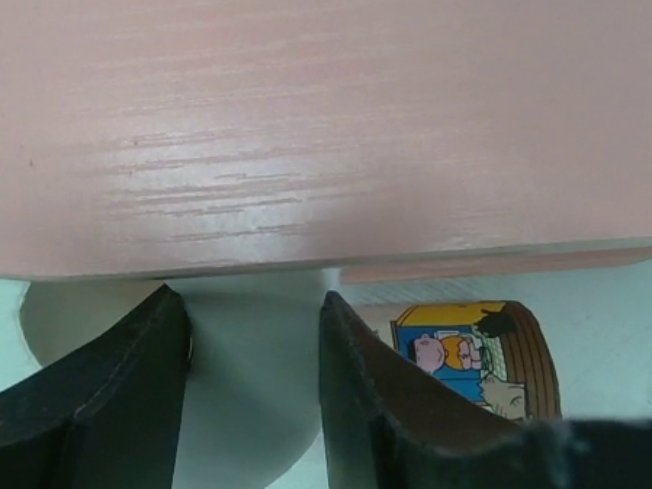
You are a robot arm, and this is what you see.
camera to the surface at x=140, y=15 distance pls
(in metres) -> Roughly 0.10 m from the viewpoint.
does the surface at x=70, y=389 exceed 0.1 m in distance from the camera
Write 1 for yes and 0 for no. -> 0
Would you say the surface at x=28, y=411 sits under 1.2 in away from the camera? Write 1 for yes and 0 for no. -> 0
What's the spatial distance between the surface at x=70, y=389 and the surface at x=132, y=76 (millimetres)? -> I get 49 mm.
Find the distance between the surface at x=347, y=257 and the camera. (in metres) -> Around 0.09 m.
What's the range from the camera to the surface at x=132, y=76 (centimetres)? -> 10 cm.
